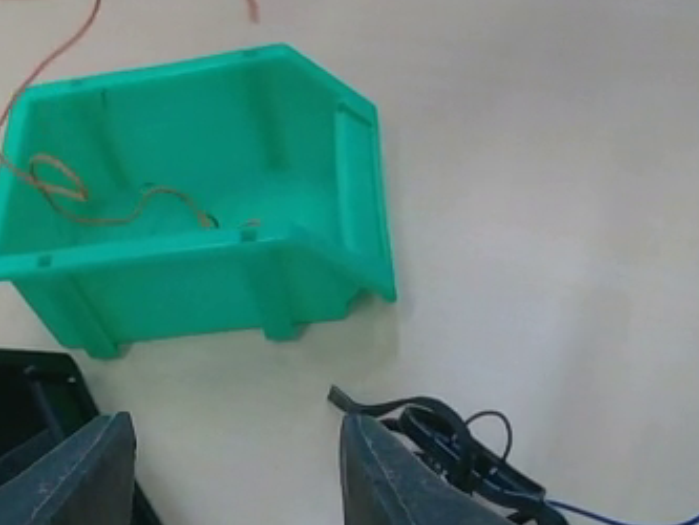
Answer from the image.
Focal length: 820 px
distance camera to point (40,481): 4 in
estimated 3D distance, point (99,454) to point (97,158): 13 in
point (697,481) depth estimate: 13 in
d(point (697,481), point (133,40)): 17 in
farther-by point (97,158) vs point (238,295): 3 in
